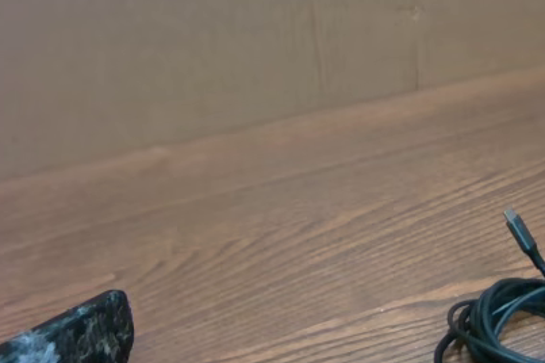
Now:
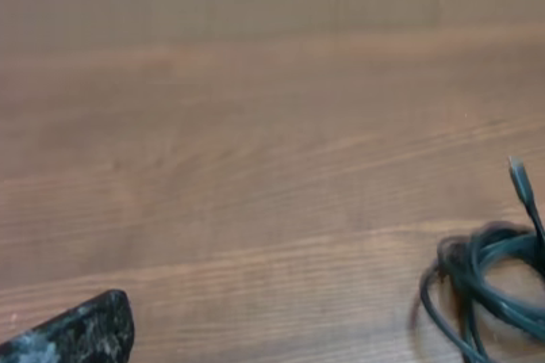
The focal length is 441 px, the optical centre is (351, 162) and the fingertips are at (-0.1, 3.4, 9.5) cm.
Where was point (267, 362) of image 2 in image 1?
out of view
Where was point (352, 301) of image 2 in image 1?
out of view
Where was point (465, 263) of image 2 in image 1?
[477, 327]
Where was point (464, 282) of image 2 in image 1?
[480, 348]
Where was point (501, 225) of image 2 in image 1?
[511, 282]
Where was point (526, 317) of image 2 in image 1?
out of view
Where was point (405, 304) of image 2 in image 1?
out of view
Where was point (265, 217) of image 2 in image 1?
[270, 308]
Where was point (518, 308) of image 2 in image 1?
out of view
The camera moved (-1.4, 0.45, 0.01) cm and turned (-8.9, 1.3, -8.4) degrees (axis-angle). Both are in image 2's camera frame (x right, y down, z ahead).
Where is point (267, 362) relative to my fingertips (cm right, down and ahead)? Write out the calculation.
In image 1: out of view, so can't triangulate
Depth ≈ 24.7 cm
Right of the camera = (x - centre x) * depth / focal length = (267 - 351) * 24.7 / 441 = -4.7 cm
Down from the camera = (y - centre y) * depth / focal length = (362 - 162) * 24.7 / 441 = 11.2 cm
From the fingertips = (right, down, depth) - fingertips = (-4.7, 11.2, 24.7) - (-0.1, 3.4, 9.5) = (-4.6, 7.8, 15.2) cm
Would the fingertips close on that exact spot? no
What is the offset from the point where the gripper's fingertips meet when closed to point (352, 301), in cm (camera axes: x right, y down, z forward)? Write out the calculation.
In image 1: out of view, so can't triangulate
Depth ≈ 28.0 cm
Right of the camera = (x - centre x) * depth / focal length = (352 - 351) * 28.0 / 441 = 0.1 cm
Down from the camera = (y - centre y) * depth / focal length = (301 - 162) * 28.0 / 441 = 8.8 cm
From the fingertips = (right, down, depth) - fingertips = (0.1, 8.8, 28.0) - (-0.1, 3.4, 9.5) = (0.2, 5.4, 18.5) cm
Would the fingertips close on that exact spot? no
